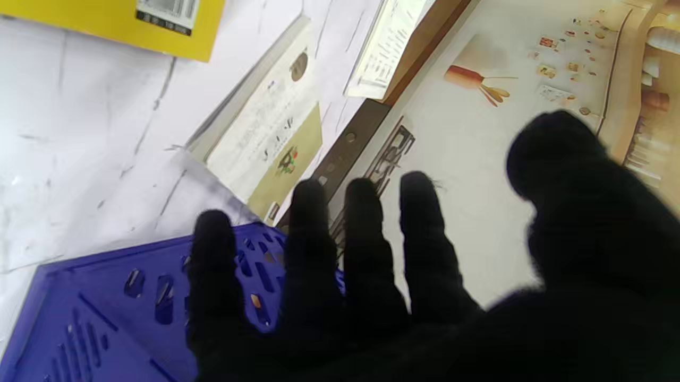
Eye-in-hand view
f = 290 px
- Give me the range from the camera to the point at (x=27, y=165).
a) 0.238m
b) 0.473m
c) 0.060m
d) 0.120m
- d)
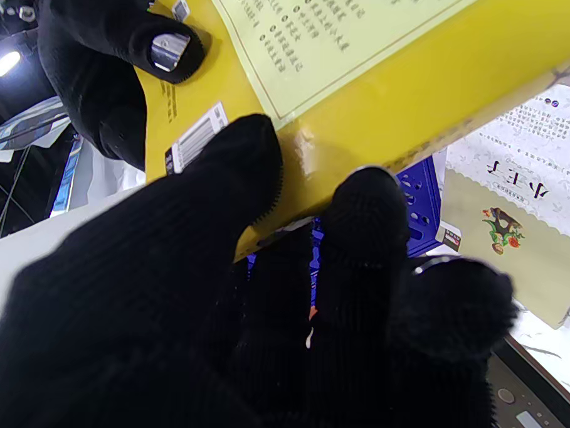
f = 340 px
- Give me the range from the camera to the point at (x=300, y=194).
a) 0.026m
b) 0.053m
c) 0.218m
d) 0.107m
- d)
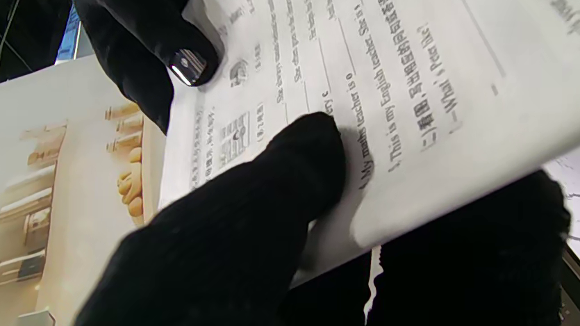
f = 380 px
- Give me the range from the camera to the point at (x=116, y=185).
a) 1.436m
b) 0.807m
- b)
